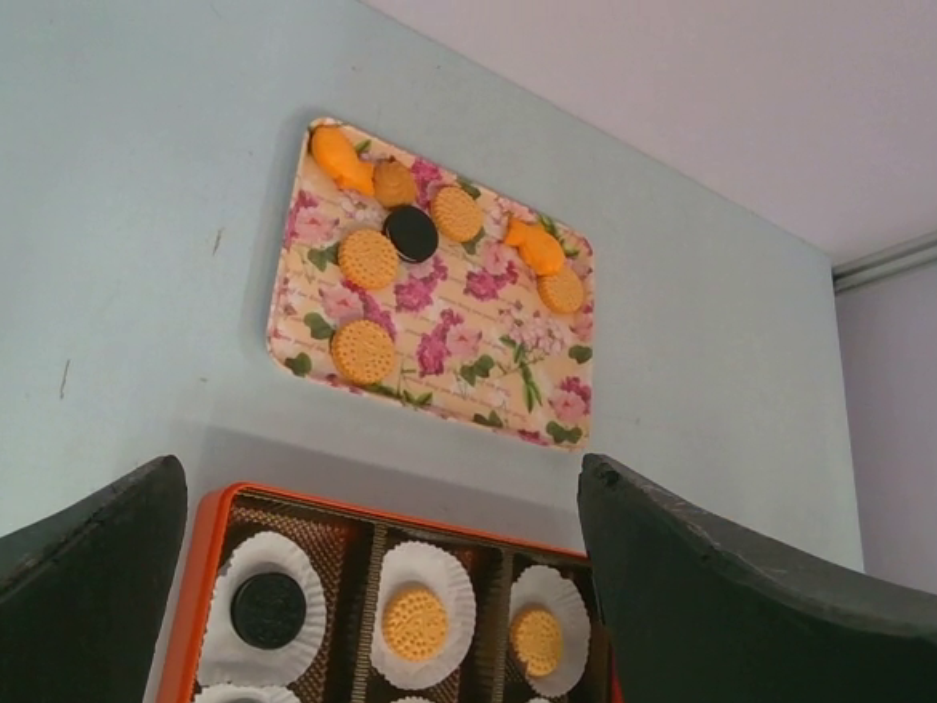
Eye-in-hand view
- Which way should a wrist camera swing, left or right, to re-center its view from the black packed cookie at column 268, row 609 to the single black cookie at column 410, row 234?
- Right.
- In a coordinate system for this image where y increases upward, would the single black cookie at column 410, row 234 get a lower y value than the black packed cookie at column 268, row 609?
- No.
